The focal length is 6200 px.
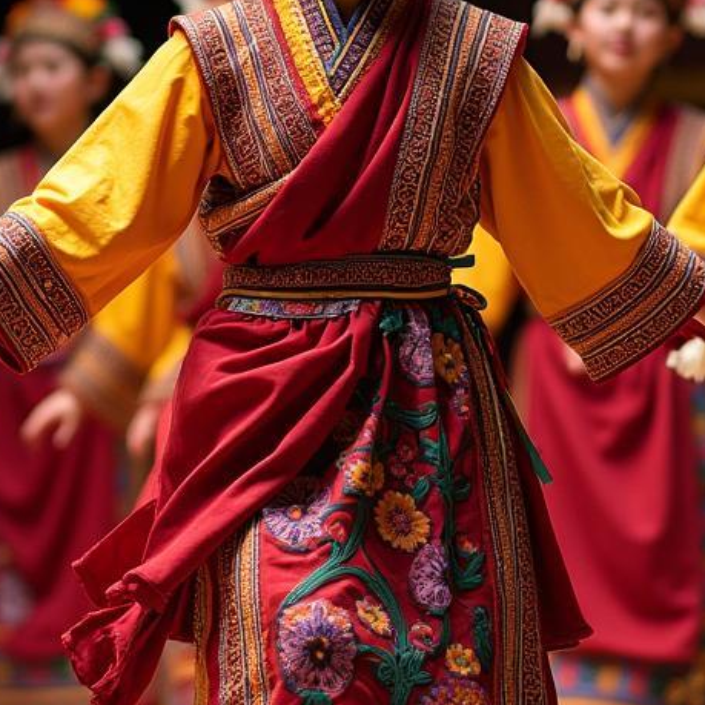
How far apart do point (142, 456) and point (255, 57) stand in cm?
493

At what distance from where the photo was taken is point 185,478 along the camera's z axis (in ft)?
21.1

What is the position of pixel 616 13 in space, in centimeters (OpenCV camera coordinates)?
(45, -58, 1055)

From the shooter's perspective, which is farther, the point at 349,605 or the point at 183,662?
the point at 183,662

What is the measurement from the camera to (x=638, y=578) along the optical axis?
33.6ft

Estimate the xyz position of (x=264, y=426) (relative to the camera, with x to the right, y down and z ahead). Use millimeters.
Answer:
(-90, 76, 6356)

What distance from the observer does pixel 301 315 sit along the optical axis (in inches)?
255

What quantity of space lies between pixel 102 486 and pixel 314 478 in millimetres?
5414

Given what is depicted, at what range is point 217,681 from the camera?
20.7 ft

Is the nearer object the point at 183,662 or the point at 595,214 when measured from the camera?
the point at 595,214

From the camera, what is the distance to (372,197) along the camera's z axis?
6406mm

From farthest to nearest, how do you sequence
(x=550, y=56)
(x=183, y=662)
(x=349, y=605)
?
(x=550, y=56) > (x=183, y=662) > (x=349, y=605)

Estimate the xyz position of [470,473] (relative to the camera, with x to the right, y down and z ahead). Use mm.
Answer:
(123, 127, 6480)

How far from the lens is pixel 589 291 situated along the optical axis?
21.9ft

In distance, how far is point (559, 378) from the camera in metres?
10.5

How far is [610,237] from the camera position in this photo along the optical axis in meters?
6.60

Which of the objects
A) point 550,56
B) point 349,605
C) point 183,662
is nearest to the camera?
point 349,605

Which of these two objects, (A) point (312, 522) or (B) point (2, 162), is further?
(B) point (2, 162)

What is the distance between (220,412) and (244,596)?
24 centimetres

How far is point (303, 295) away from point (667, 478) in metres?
3.83

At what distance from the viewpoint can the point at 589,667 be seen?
10.3 meters

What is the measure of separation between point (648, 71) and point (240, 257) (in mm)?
4218

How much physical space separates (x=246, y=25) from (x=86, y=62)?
5.18 metres
